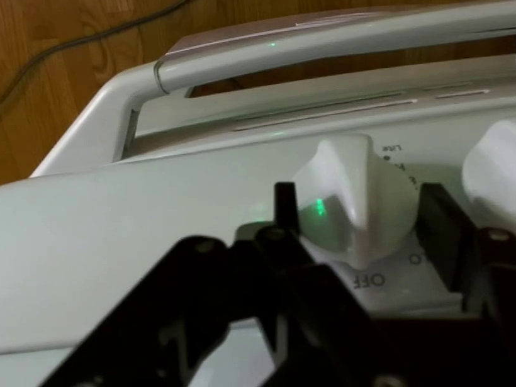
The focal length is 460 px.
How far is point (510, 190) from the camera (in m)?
0.170
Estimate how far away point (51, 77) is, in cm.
103.3
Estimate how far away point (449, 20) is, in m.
0.246
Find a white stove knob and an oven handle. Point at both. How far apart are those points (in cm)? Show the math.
White stove knob: pixel (356, 192), depth ≈ 15.8 cm
Oven handle: pixel (87, 148), depth ≈ 25.9 cm
Gap across the image ≈ 13.3 cm
Depth gap = 25.9 - 15.8 = 10.1 cm
Distance = sqrt(gap across the image^2 + depth gap^2) = sqrt(13.3^2 + 10.1^2) = 16.7 cm
